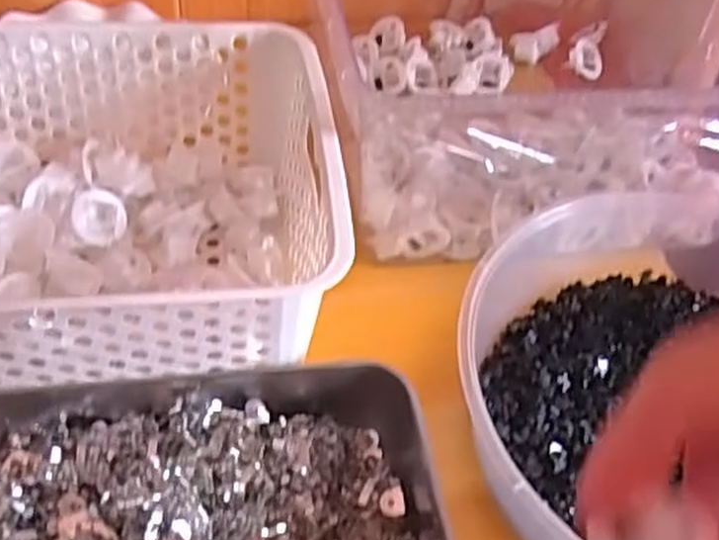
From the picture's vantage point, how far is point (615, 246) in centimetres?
52.2

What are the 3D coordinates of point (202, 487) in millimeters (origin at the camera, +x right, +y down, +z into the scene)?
(-72, 100, 363)

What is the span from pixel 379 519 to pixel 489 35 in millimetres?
431

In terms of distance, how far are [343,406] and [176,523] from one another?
0.337 feet

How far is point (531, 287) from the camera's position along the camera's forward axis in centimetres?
47.7

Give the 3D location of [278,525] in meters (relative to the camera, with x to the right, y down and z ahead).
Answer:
(-0.038, 0.120, 0.372)

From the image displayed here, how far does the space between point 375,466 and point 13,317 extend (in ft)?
0.617

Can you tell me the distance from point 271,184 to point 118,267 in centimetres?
11.9

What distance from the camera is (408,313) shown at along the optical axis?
504mm

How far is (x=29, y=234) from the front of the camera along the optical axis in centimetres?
44.6

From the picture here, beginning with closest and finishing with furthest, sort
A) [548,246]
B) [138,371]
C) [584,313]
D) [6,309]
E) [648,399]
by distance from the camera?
1. [648,399]
2. [6,309]
3. [138,371]
4. [584,313]
5. [548,246]

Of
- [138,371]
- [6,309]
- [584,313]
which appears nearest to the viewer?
[6,309]

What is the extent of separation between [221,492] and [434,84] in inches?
15.01

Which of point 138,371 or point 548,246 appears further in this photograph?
point 548,246

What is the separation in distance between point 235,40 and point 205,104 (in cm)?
4.6

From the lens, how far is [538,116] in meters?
0.594

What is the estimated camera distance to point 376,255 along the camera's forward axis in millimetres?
502

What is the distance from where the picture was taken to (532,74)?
0.662 metres

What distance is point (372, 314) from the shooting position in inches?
19.80

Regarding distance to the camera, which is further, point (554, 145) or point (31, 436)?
point (554, 145)

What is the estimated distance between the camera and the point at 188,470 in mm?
363

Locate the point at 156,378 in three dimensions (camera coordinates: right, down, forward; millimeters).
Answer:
(-98, 52, 382)

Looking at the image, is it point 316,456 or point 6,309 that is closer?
point 6,309
